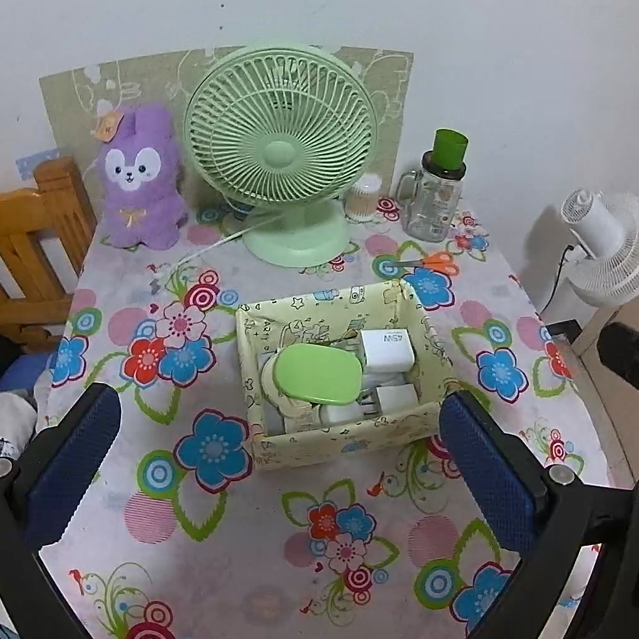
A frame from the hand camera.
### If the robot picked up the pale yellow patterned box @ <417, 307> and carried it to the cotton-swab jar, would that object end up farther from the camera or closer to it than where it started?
farther

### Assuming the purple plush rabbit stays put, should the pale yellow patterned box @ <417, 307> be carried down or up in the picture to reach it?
up

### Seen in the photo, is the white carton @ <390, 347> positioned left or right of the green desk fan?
right

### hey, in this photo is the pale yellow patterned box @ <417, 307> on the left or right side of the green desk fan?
right

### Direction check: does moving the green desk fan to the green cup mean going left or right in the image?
right

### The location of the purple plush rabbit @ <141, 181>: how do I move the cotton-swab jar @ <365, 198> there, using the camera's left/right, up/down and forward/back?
left: 0.346 m, then up: 0.010 m, then back: 0.088 m

